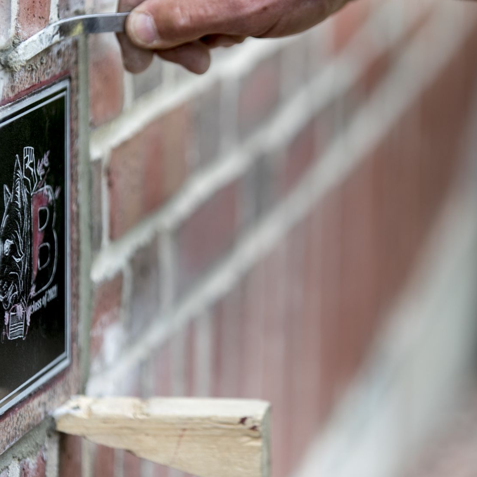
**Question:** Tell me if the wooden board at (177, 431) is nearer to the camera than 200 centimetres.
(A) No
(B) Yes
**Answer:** (B)

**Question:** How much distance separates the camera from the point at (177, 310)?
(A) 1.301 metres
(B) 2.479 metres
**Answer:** (A)

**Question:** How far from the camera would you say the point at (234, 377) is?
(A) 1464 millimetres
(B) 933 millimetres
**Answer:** (A)

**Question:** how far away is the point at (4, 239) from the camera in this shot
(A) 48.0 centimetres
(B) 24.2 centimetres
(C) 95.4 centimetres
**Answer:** (C)

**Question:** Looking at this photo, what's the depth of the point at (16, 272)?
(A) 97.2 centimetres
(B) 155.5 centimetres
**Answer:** (A)

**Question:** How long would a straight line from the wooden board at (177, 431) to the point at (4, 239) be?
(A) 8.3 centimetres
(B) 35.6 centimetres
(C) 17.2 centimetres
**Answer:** (C)

